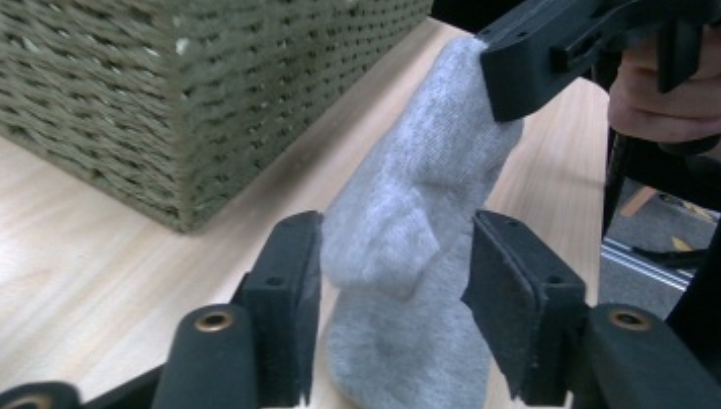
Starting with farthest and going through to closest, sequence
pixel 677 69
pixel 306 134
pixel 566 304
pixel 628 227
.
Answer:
pixel 628 227, pixel 306 134, pixel 677 69, pixel 566 304

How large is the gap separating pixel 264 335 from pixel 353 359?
0.117m

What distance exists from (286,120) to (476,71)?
15.4cm

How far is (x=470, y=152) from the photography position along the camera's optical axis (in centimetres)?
13.2

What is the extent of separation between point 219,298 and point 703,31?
0.214m

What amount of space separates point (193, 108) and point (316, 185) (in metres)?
0.097

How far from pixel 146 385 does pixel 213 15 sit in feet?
0.464

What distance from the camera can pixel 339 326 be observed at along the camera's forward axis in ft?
0.606

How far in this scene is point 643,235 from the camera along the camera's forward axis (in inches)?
52.58

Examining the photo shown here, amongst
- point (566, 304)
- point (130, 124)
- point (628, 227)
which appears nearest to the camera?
point (566, 304)

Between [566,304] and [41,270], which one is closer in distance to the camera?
[566,304]

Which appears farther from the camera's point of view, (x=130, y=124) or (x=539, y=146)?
(x=539, y=146)

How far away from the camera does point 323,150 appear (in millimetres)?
282

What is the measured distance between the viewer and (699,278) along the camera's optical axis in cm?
37.0

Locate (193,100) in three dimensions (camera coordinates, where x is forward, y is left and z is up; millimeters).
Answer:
(172, 65, 41)

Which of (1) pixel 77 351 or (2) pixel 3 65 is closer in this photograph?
(1) pixel 77 351

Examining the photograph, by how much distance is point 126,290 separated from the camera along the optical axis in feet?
0.616

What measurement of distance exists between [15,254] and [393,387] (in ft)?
0.568

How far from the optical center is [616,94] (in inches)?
7.83

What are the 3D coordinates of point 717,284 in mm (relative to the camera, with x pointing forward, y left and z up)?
(357, -292, -65)

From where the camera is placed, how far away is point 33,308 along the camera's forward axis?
0.174 metres

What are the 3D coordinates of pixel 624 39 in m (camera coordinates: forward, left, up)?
(0.132, -0.078, 0.049)

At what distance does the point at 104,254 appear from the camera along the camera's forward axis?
197 millimetres
